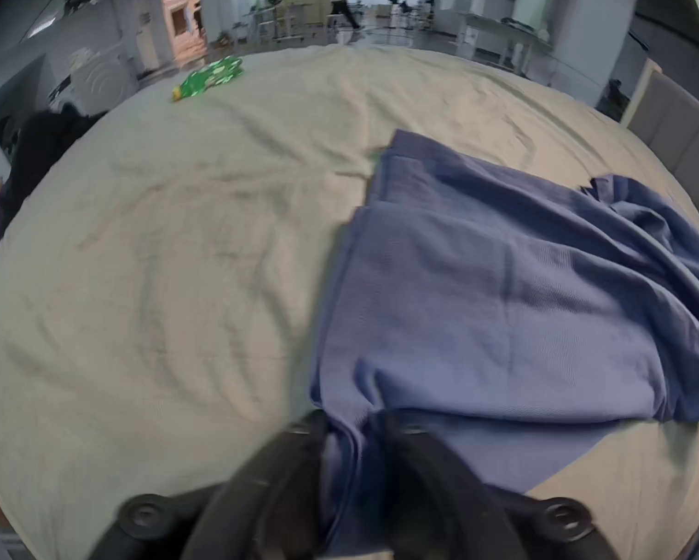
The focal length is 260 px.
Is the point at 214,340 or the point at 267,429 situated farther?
the point at 214,340

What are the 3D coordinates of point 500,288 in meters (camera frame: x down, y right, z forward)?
(0.004, 0.083, 0.129)

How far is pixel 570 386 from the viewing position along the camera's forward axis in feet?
0.330

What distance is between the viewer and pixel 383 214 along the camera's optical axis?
145 millimetres

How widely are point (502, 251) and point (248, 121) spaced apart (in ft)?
0.936

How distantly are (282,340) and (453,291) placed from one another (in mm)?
90

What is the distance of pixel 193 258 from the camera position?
0.484 feet

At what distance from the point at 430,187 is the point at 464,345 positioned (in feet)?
0.361

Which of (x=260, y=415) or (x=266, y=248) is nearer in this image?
(x=260, y=415)

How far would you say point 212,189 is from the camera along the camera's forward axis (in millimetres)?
184

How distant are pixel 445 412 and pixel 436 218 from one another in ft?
0.339

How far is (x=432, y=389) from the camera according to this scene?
10.4 centimetres

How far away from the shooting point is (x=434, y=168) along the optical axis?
176 mm

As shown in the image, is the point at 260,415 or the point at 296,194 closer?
the point at 260,415

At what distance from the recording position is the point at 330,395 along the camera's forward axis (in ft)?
0.335

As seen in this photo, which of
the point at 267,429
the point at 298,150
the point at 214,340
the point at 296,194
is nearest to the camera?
the point at 267,429

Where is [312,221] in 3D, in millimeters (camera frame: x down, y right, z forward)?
(-37, -23, 160)

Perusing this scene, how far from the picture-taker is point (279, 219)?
16.2 cm

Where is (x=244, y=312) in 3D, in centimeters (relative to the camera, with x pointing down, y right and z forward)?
(1.6, -5.4, 12.8)

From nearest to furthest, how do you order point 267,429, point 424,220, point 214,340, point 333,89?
point 267,429, point 214,340, point 424,220, point 333,89

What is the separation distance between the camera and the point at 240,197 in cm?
17.5

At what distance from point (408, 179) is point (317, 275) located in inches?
3.76

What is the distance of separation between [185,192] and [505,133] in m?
0.345
